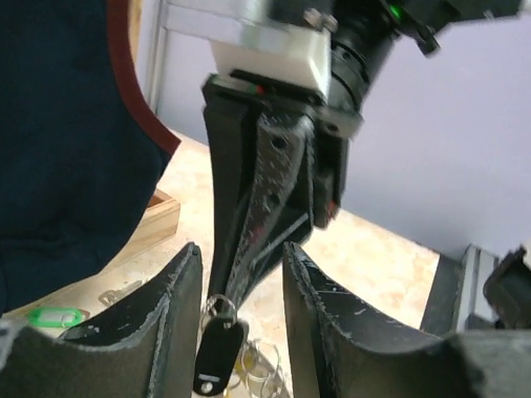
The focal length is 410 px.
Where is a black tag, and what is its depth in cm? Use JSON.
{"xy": [225, 336], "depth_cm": 22.0}
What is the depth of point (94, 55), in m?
0.305
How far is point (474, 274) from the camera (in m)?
0.642
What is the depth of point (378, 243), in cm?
66.3
